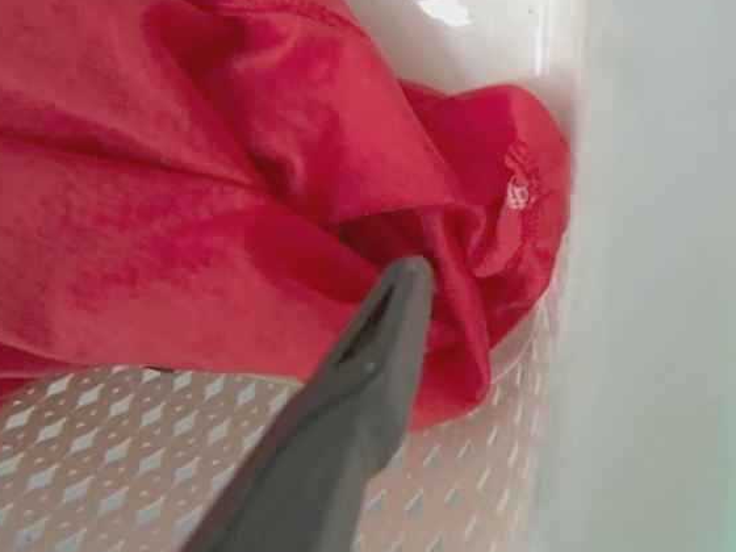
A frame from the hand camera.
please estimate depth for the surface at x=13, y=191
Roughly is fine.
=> 0.18 m.
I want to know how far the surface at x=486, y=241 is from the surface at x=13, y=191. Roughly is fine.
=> 0.12 m.
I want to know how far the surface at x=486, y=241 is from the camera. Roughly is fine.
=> 0.19 m.
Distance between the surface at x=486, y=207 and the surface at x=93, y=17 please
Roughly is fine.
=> 0.11 m.
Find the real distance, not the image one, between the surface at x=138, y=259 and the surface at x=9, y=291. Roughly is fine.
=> 0.03 m.
